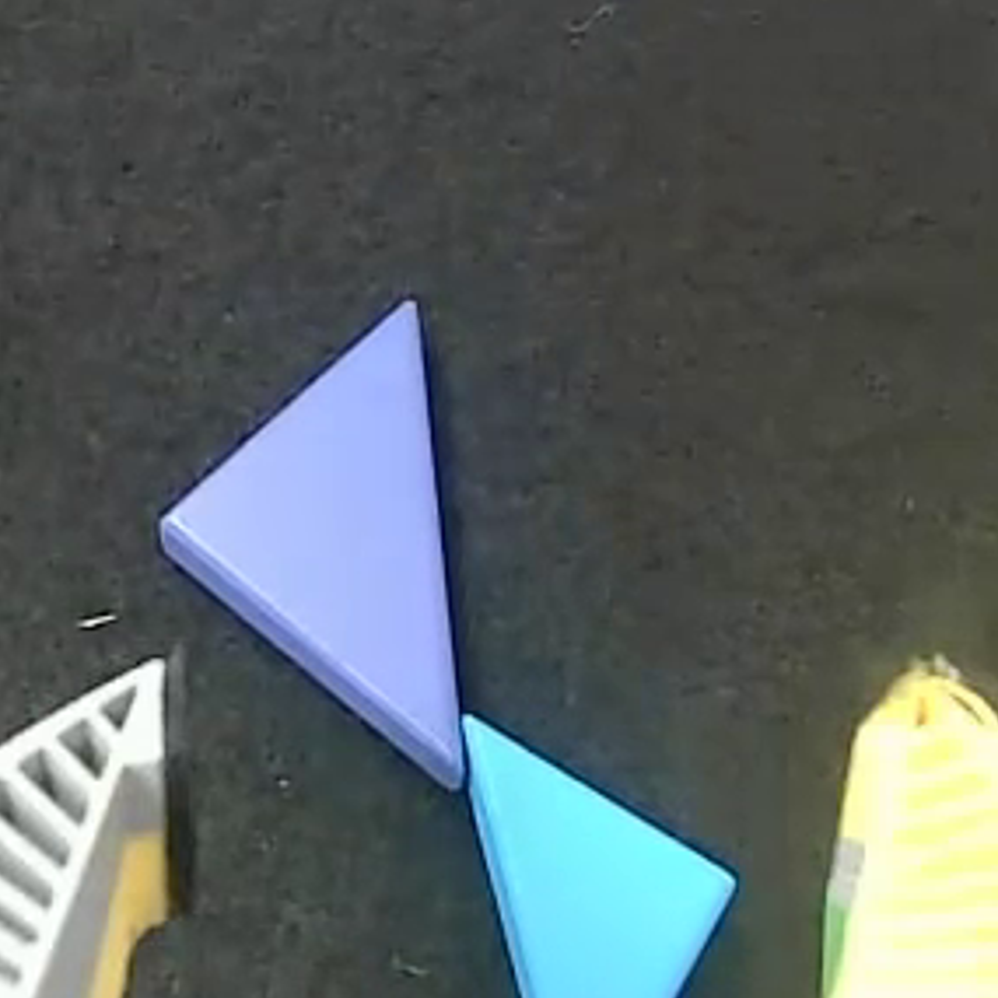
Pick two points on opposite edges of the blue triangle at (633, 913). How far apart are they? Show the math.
Actual span ≈ 2.5 cm
Edge pixels: (505, 947), (732, 887)
Span in the image = √((732 - 505)² + (947 - 887)²) = 235 px
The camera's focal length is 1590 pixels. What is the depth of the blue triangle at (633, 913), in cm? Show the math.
Distance from the camera = focal length × actual span / span in the image = 1590 × 2.5 / 235 = 16.9 cm
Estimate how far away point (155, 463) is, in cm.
20.8
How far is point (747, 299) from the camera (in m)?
0.220
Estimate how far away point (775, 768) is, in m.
0.187
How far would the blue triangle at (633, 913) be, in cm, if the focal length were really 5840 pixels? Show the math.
Distance from the camera = focal length × actual span / span in the image = 5840 × 2.5 / 235 = 62.1 cm
